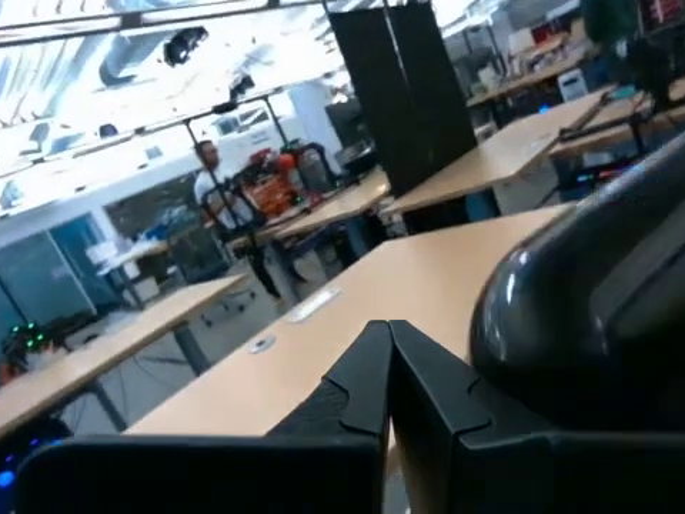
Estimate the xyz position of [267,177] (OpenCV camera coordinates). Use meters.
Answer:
(-0.603, -0.638, 3.744)

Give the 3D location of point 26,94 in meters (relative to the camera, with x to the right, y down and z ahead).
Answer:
(-2.833, -1.452, 4.162)

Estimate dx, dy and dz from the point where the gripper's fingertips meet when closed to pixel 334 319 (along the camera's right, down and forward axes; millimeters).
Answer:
(-30, 120, 935)

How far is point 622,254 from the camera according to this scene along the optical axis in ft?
0.312

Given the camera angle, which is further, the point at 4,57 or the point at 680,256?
the point at 4,57

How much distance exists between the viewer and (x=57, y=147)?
4284mm

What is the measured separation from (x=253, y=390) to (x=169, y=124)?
4.331m

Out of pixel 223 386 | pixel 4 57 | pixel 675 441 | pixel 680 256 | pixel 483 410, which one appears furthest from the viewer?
pixel 4 57

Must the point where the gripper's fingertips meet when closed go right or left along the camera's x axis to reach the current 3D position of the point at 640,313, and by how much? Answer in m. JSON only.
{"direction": "right", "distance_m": 0.047}

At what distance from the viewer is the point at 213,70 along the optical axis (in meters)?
4.695

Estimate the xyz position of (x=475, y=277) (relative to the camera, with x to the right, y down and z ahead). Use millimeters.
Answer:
(262, 41, 901)

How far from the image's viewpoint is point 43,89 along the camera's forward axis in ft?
13.801

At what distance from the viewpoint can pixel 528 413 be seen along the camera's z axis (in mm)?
63

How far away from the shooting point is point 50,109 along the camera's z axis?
4256 millimetres

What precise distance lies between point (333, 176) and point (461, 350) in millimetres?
3248

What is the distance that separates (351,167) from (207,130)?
5.322ft

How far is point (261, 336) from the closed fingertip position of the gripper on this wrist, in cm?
110.6

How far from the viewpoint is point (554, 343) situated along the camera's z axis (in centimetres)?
9.4

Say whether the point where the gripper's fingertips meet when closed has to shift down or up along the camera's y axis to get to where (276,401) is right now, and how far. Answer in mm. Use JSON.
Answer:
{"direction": "down", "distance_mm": 230}

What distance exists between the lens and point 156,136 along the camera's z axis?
4.567m

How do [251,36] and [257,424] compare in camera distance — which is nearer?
[257,424]

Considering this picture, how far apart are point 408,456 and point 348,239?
262.6 cm

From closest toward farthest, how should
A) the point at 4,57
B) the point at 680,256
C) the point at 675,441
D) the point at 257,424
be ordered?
the point at 675,441
the point at 680,256
the point at 257,424
the point at 4,57

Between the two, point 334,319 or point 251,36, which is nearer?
point 334,319

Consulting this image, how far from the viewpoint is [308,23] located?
4.900 metres

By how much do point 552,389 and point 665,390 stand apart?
0.020 m

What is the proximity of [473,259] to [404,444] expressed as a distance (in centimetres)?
95.2
